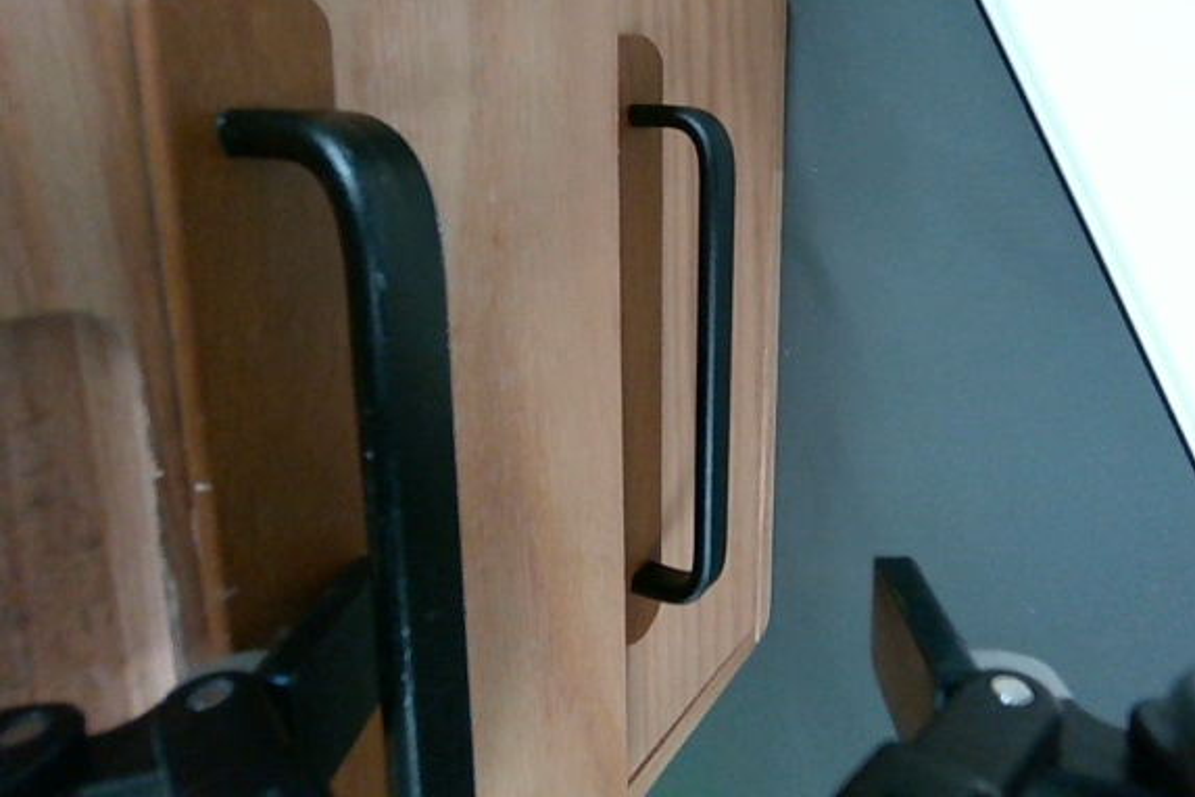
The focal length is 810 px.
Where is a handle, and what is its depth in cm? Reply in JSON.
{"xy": [372, 180], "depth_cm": 11.3}
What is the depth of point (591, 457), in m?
0.250
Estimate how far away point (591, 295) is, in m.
0.241
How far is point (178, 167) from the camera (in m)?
0.125
